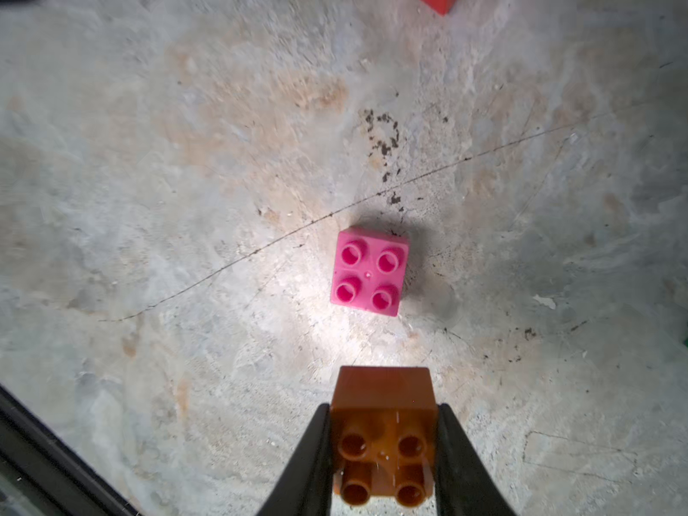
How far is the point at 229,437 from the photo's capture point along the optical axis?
189mm

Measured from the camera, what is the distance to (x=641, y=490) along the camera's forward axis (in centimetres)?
13.4

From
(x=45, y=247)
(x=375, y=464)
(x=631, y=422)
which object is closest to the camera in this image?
(x=375, y=464)

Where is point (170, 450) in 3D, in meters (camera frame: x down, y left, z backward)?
(0.115, 0.110, -0.202)

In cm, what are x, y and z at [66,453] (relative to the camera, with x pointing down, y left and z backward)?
(12.4, 18.7, -22.3)

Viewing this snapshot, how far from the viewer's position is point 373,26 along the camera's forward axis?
127 millimetres

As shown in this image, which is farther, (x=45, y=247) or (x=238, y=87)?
(x=45, y=247)

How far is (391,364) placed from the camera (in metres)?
0.15

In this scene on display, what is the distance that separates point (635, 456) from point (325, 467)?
167 millimetres

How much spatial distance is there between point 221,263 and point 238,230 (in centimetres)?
2.1

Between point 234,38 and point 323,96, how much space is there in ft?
0.16

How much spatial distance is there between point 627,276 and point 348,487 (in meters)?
0.14

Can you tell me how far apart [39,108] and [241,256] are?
13.1 cm

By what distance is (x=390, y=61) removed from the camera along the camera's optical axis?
0.418 feet

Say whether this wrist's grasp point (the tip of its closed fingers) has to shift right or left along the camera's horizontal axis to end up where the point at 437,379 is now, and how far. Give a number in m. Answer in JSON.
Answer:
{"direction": "right", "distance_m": 0.038}

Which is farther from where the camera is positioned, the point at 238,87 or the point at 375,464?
the point at 238,87

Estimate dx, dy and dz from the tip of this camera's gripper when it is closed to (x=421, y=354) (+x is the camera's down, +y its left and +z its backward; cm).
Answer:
(-0.2, -2.9, -5.4)

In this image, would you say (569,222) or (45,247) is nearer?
(569,222)

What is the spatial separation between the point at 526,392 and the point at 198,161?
0.663 feet

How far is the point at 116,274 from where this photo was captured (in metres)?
0.18

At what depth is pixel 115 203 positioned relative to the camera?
0.18 m

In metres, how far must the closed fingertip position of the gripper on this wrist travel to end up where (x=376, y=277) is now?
0.05

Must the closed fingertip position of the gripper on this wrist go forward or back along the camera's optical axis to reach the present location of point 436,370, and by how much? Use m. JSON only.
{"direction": "forward", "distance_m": 0.054}

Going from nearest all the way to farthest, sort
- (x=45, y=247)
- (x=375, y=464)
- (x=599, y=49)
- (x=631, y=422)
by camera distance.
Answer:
(x=375, y=464)
(x=599, y=49)
(x=631, y=422)
(x=45, y=247)

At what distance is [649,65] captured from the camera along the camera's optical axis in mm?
103

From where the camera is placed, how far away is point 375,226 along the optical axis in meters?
0.14

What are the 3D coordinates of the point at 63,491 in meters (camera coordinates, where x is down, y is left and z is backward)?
(0.151, 0.193, -0.229)
